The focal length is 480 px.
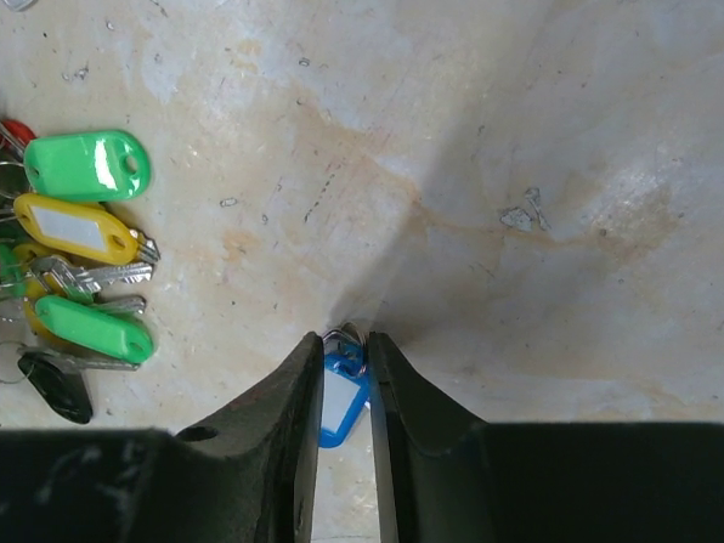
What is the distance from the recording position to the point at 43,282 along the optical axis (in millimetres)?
182

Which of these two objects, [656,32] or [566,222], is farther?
[566,222]

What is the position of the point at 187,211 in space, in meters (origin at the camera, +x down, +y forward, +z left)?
(-0.019, 0.155, 0.057)

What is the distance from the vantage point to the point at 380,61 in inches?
4.58

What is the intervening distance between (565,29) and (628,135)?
2.7 cm

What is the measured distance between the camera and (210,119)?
0.14 metres

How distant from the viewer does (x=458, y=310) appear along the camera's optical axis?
5.42 inches

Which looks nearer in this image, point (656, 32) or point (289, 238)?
point (656, 32)

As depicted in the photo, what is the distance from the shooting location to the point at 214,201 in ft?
0.49

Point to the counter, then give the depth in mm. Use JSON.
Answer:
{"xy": [519, 163], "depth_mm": 116}

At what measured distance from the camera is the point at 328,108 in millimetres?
125

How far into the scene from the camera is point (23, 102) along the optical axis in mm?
159

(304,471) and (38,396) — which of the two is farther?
(38,396)

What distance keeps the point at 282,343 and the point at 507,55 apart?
4.40 inches

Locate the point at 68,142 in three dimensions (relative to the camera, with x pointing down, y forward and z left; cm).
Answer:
(-4.2, 15.4, 9.6)

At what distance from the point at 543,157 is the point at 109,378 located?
19.7 cm

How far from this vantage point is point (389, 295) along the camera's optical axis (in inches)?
5.64

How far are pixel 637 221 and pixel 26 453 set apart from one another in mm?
122

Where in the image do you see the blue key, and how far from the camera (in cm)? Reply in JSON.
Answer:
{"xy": [337, 391], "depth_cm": 16.2}
